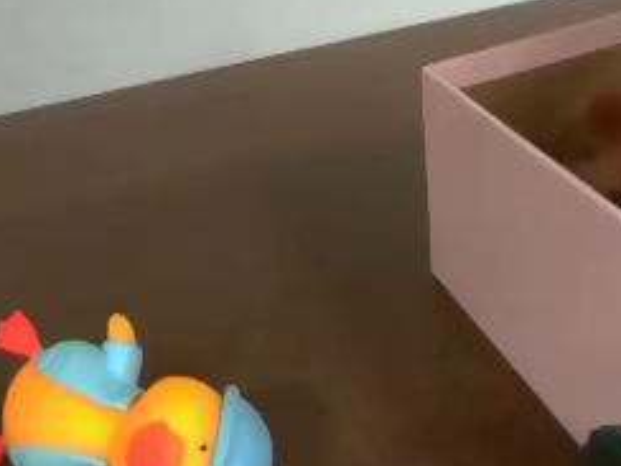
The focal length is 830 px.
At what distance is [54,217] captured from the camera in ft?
1.52

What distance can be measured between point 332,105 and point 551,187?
0.28 m

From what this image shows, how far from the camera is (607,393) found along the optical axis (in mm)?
282

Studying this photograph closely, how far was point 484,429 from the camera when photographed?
0.31 m

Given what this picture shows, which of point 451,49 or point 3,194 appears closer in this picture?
point 3,194

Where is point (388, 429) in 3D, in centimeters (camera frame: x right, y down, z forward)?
(2.7, 7.2, 31.7)

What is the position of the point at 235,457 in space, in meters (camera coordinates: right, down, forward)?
(-0.025, 0.070, 0.265)

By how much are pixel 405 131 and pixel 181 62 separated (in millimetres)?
193

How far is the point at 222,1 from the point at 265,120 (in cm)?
11.5

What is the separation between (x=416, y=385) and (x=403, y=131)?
204 mm

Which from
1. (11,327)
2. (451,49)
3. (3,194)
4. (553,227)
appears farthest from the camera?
(451,49)

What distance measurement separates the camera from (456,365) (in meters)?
0.34

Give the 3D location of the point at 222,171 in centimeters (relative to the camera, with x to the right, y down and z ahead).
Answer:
(-5.3, -3.6, 48.3)

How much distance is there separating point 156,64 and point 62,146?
0.10 metres

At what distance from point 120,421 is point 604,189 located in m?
0.19

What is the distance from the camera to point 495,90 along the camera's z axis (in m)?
0.36

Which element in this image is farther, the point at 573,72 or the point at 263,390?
the point at 573,72

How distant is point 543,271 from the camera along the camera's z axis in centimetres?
29.4

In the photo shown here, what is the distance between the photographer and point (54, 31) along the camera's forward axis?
563mm

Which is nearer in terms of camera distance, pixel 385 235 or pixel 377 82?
pixel 385 235

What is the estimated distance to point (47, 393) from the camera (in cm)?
28.2

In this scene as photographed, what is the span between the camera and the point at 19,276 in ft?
1.38

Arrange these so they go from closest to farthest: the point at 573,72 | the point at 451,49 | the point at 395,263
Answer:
the point at 573,72 < the point at 395,263 < the point at 451,49
